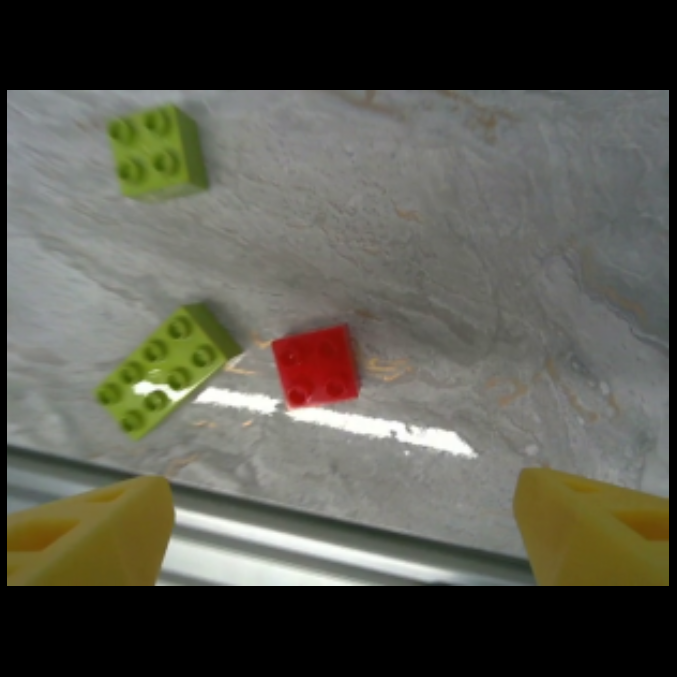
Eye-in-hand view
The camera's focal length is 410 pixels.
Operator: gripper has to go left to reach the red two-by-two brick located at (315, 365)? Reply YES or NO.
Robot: YES
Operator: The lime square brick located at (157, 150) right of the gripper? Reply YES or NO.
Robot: NO
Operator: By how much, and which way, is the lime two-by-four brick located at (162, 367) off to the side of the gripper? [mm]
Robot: 80 left
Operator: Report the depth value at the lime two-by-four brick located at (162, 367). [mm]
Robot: 179
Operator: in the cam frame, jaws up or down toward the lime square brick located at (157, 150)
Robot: up
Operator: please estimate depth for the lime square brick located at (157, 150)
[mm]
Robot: 165
